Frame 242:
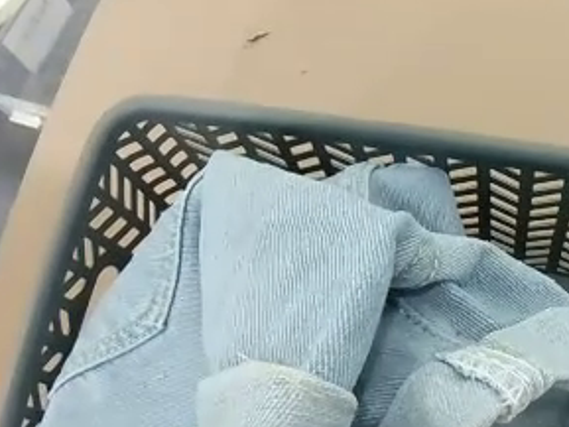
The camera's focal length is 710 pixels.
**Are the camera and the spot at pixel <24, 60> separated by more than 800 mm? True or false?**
True.

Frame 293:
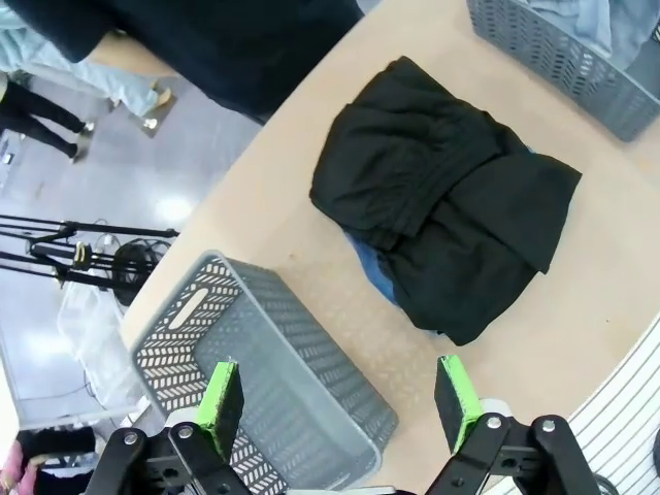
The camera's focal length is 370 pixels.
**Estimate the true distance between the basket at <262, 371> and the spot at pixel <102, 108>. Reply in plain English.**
It's about 2684 mm.

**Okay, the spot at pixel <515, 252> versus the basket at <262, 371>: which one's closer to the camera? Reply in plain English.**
The spot at pixel <515, 252>.

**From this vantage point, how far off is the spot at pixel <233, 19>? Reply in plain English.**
The spot at pixel <233, 19> sits about 491 mm away.

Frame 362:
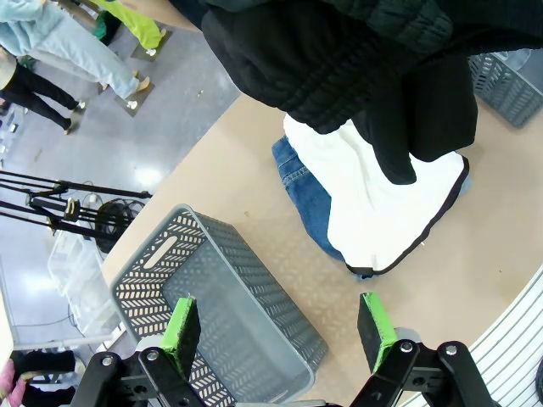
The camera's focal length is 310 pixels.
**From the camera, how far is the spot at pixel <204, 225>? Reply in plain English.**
It's about 417 mm away.

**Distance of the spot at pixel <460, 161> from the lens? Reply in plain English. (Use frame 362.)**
343 mm, roughly.

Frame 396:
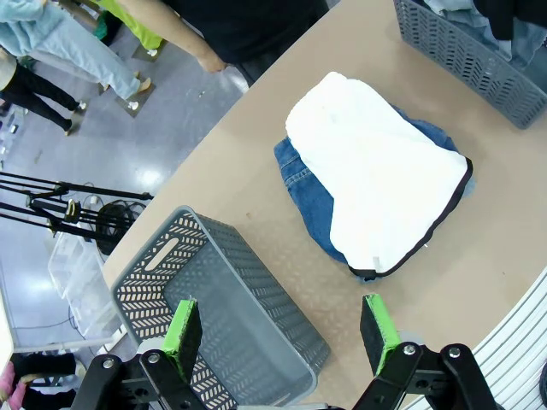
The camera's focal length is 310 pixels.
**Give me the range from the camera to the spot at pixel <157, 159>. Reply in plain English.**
The depth is 1834 mm.

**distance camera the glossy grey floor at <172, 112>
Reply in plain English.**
The camera is 1862 mm from the glossy grey floor at <172, 112>.

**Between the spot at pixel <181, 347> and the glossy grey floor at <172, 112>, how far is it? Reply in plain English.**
That's roughly 1974 mm.

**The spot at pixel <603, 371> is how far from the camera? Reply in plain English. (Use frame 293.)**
About 341 mm.

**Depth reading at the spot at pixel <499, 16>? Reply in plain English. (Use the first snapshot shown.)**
It's about 425 mm away.

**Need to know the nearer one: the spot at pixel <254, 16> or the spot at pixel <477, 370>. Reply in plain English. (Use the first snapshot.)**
The spot at pixel <477, 370> is closer.

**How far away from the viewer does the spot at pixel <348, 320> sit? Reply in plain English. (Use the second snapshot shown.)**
Roughly 473 mm.

